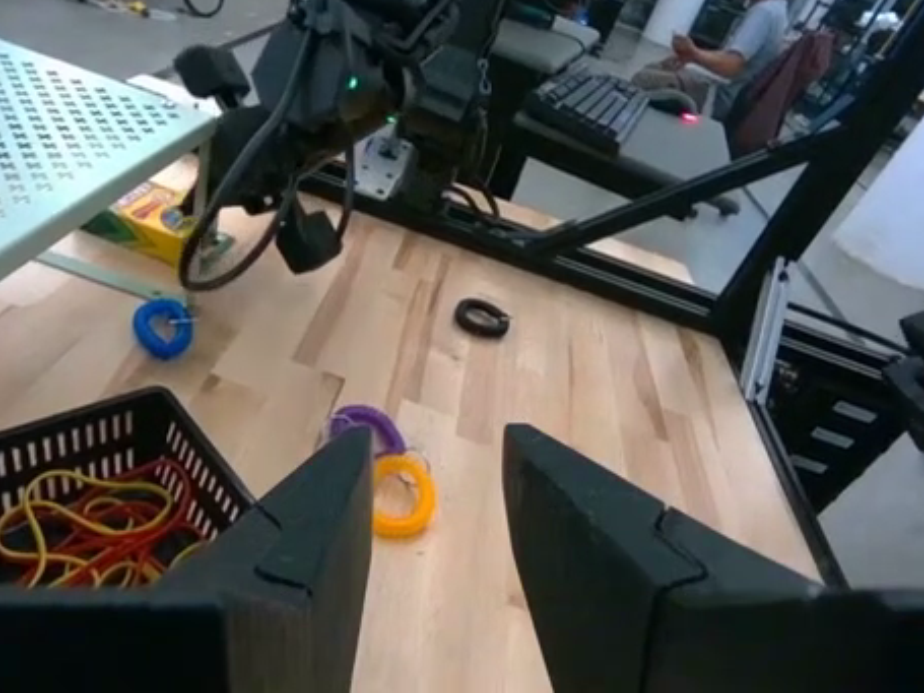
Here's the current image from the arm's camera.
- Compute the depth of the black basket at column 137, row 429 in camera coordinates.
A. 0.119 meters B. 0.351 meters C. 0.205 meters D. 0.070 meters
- B.
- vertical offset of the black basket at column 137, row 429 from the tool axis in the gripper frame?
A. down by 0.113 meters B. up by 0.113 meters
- A.
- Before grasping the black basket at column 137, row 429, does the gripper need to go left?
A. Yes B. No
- A.
